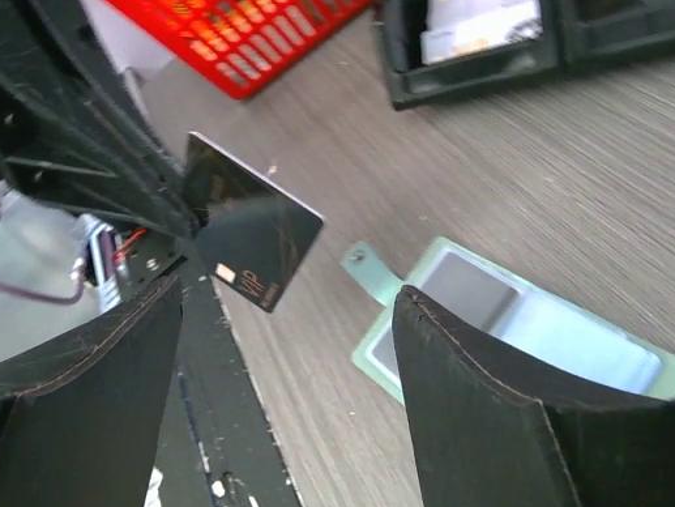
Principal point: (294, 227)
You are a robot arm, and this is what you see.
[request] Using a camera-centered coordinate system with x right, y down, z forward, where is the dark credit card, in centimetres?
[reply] (-1.3, 0.4, 18.3)
